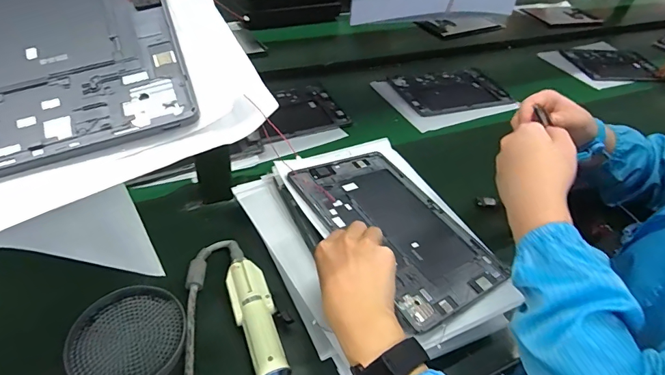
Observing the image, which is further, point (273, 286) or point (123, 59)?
point (273, 286)

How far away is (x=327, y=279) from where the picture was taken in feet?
1.169

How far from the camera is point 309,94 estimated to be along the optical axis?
84.5 centimetres

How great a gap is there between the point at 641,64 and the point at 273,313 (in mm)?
1277

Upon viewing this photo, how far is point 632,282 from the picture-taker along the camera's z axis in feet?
1.417

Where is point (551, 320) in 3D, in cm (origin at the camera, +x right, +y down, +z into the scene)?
(18.2, 11.0, 33.4)

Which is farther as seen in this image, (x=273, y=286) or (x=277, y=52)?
(x=277, y=52)

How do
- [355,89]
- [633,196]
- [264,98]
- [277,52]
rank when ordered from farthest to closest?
[277,52]
[355,89]
[633,196]
[264,98]

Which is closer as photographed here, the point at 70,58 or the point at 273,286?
the point at 70,58

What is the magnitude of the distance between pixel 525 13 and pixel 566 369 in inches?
57.96

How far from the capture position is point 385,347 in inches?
12.12

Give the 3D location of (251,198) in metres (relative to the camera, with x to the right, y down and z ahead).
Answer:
(-0.110, 0.015, 0.541)

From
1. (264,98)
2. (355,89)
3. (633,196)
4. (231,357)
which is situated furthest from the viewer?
(355,89)

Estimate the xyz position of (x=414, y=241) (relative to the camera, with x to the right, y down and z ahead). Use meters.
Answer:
(0.100, 0.066, 0.488)

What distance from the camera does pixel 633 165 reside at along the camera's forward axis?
56.7cm

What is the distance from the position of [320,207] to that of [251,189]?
11.5cm

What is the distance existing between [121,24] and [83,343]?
1.092 feet

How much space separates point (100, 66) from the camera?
25.0cm

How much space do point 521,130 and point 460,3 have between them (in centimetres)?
65.6

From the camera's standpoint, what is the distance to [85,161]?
8.91 inches

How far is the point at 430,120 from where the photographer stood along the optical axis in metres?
0.818

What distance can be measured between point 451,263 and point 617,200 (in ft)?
1.130

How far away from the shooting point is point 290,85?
87.3 cm
